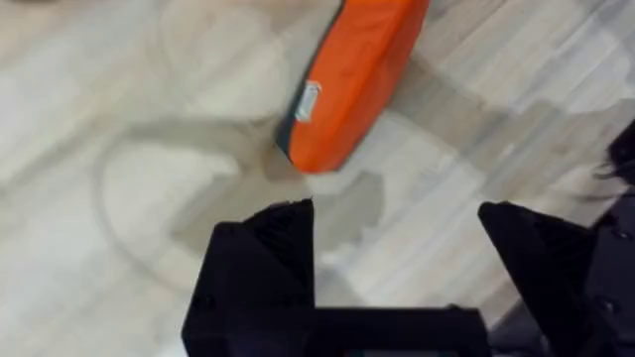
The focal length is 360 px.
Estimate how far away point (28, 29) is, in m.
0.329
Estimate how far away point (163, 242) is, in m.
0.364
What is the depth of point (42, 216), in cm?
33.8
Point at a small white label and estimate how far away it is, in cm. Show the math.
Position in the image: (314, 88)
Edge pixels: (300, 121), (315, 82)
Apparent size = sqrt((315 - 300)^2 + (121 - 82)^2) = 42 px
True size ≈ 3.9 cm
Depth = focal length * true size / apparent size = 360 * 3.9 / 42 = 33.4 cm
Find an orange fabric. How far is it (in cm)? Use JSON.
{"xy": [360, 62], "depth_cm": 30.6}
